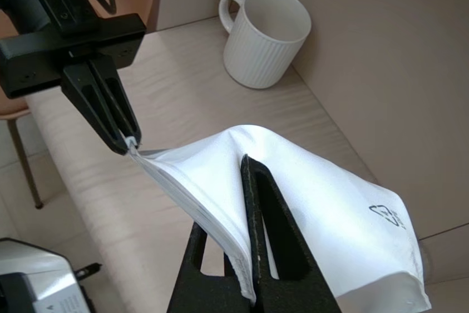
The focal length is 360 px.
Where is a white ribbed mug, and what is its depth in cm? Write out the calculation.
Location: (264, 38)
Opposite edges: (226, 41), (309, 33)
Apparent size = sqrt((309 - 226)**2 + (41 - 33)**2) = 83 px
Physical size ~ 10.7 cm
Distance from the camera = focal length * physical size / apparent size = 360 * 10.7 / 83 = 46.4 cm
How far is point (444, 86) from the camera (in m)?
0.368
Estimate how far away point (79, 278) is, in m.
0.912
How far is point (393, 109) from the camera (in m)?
0.428
